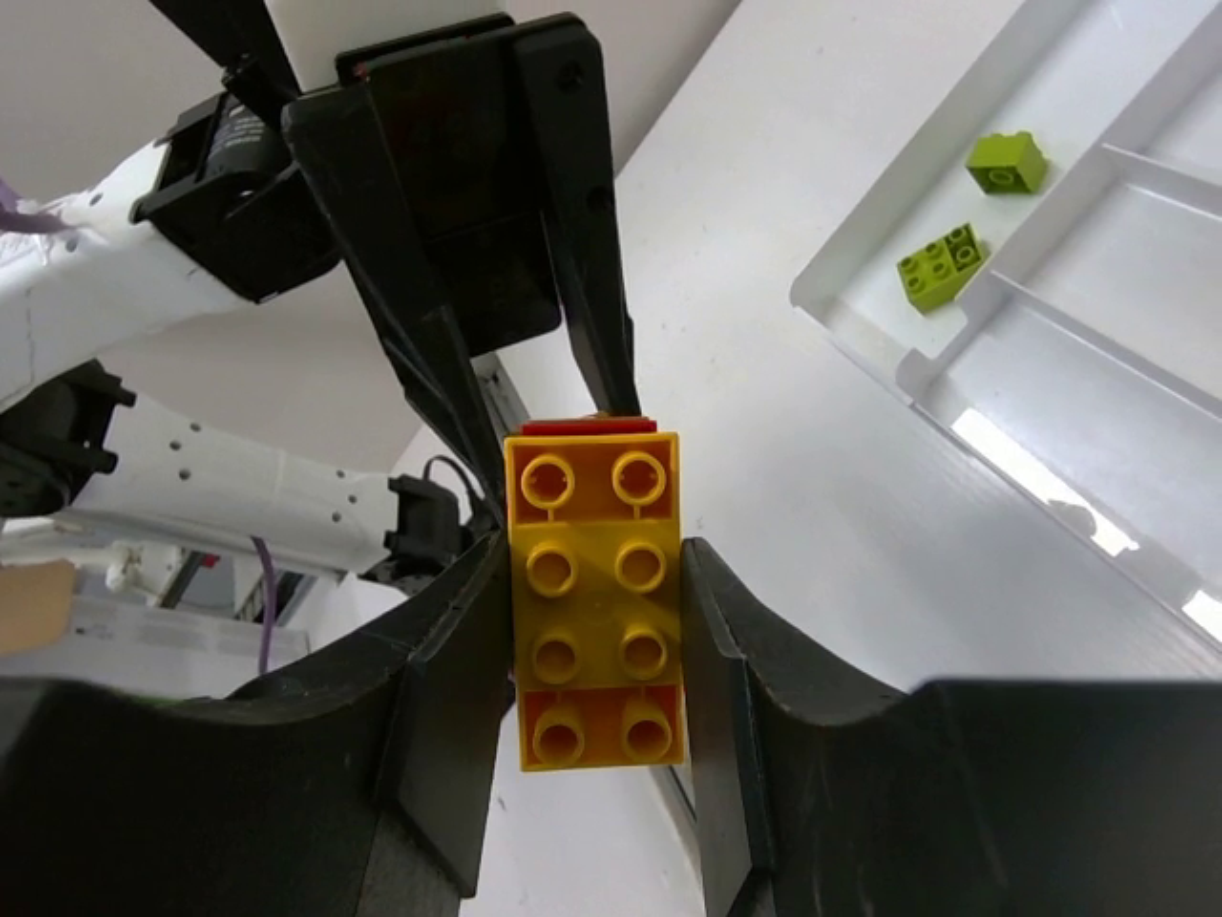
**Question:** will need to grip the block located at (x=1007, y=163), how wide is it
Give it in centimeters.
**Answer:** 4.4

